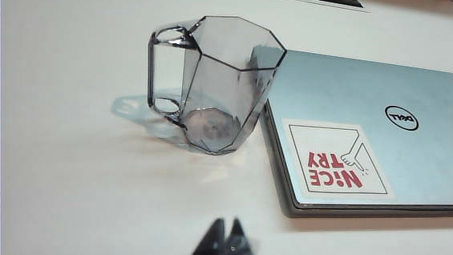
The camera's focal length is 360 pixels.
### How far is it from the fingertips to the cup, in m? Leave out the unit.
0.183

### How far forward must the end effector still travel before its fingertips come level with the laptop, in m? Leave out the unit.
0.254

### Is the laptop to your left, gripper-wise? Answer yes or no.
No

